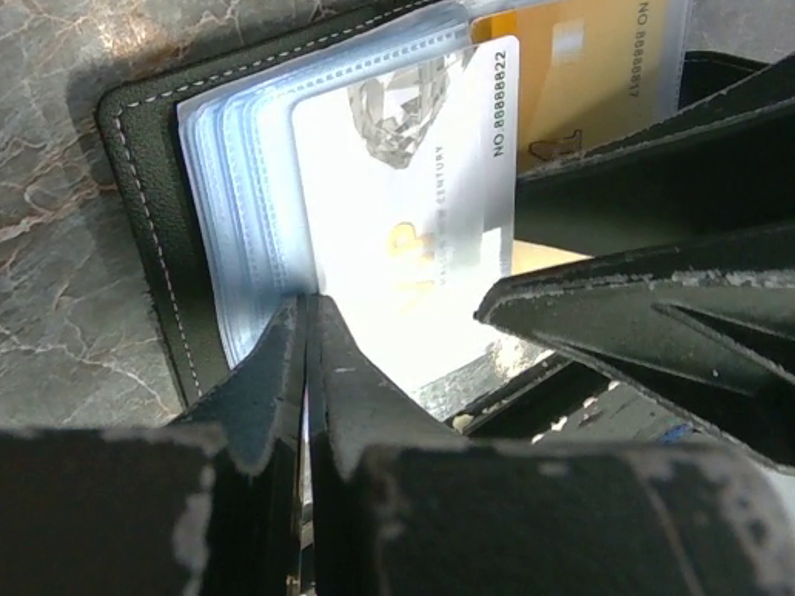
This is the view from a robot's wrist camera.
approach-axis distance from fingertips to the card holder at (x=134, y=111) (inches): 0.4
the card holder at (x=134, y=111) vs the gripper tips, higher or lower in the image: higher
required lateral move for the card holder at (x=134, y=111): left
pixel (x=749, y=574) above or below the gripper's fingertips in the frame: below
